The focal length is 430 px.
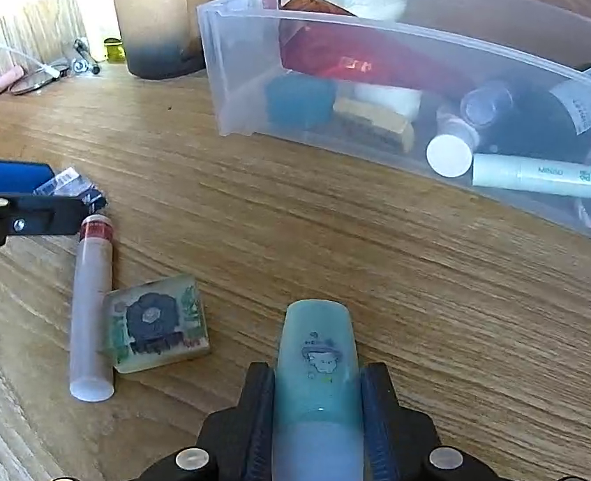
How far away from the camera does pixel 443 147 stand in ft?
0.61

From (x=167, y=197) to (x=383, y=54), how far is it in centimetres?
12.1

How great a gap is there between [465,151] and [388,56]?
5.4cm

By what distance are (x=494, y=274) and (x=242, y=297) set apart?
0.324ft

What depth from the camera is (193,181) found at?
215 millimetres

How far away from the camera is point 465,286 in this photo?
155 millimetres

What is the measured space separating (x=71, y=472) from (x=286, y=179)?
15.9cm

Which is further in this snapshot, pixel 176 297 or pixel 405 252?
pixel 405 252

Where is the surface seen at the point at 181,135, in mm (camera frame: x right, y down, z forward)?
(-69, -65, 253)

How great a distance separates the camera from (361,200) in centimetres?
19.5

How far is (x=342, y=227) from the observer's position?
0.18m

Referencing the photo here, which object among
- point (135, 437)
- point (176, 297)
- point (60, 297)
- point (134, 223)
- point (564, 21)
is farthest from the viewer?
point (564, 21)

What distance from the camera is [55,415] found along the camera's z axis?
0.12 metres

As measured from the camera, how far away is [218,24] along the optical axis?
194 millimetres

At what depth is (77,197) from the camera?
0.20m

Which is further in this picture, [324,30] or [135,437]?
[324,30]

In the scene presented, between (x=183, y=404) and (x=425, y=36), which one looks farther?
(x=425, y=36)

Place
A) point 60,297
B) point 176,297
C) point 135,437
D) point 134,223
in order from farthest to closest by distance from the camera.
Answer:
point 134,223
point 60,297
point 176,297
point 135,437

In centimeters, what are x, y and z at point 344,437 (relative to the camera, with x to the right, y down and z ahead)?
(1.2, 4.7, 9.6)

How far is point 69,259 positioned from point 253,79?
4.97 inches

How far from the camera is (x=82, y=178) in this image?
21.3 centimetres

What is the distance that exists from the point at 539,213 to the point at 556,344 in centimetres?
7.1

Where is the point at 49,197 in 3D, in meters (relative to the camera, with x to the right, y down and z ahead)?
(-0.110, -0.021, 0.170)
